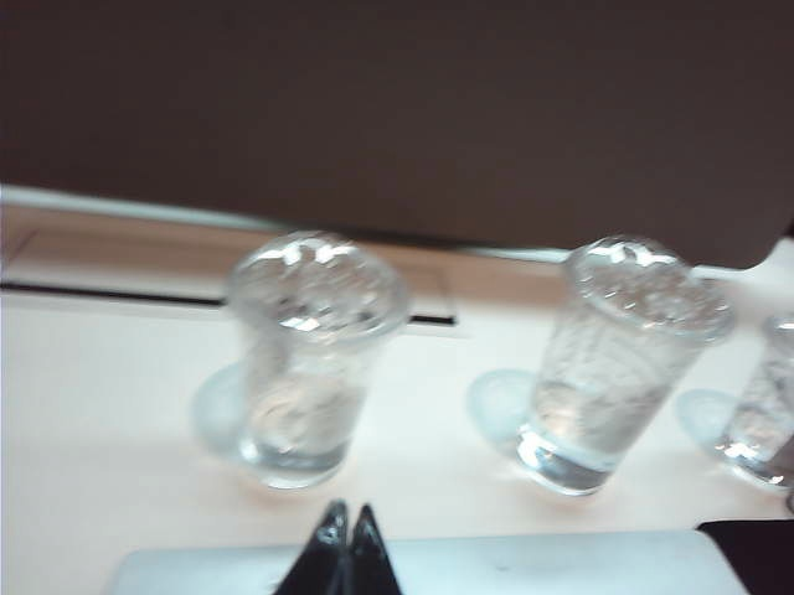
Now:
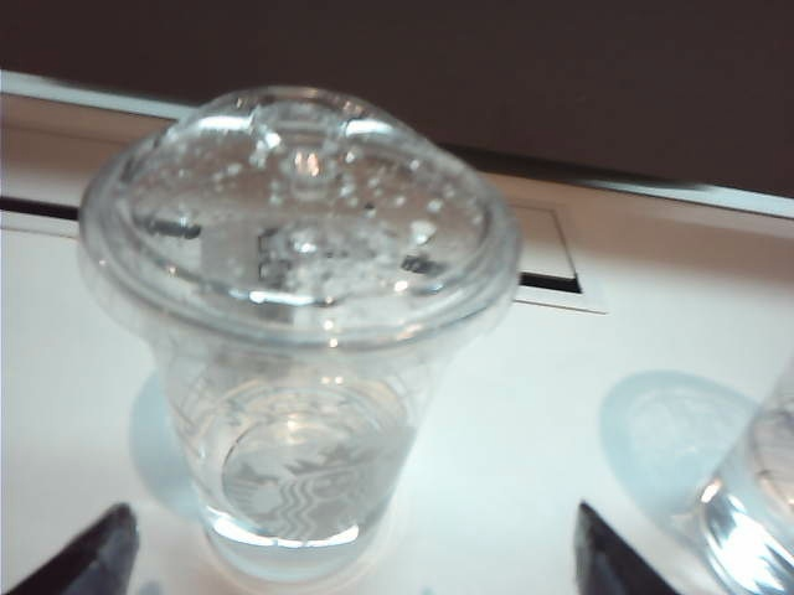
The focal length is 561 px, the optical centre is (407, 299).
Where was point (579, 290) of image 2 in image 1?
[454, 324]
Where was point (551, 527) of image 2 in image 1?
[438, 452]
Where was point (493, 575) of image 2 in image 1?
[408, 476]
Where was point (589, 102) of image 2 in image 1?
[455, 200]
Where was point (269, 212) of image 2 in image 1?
[300, 293]
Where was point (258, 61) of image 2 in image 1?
[226, 177]
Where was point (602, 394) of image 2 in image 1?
[467, 384]
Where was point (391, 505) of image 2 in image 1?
[350, 447]
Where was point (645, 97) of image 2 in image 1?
[490, 196]
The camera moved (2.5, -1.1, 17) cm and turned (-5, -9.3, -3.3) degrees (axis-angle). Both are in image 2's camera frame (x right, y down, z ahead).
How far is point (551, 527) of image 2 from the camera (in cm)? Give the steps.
In image 1: (438, 452)
Lens distortion: small
Without the rotation = (438, 452) rotated by (5, 9.3, 3.3) degrees = (522, 407)
Disparity in y = 407 - 527 = -120 px
Pixels from centre = 407 - 299 = 108 px
Depth = (focal length · move down - pixels from centre · move ahead) / disparity = (561 · (-1.1) - 108 · 17) / (-120) = (-617.1 - 1836) / (-120) = -2453.1 / (-120) = 20.4 cm
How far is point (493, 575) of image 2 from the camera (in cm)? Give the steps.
In image 1: (408, 476)
Lens distortion: small
Without the rotation = (408, 476) rotated by (5, 9.3, 3.3) degrees = (490, 428)
Disparity in y = 428 - 575 = -147 px
Pixels from centre = 428 - 299 = 129 px
Depth = (focal length · move down - pixels from centre · move ahead) / disparity = (561 · (-1.1) - 129 · 17) / (-147) = (-617.1 - 2193) / (-147) = -2810.1 / (-147) = 19.1 cm
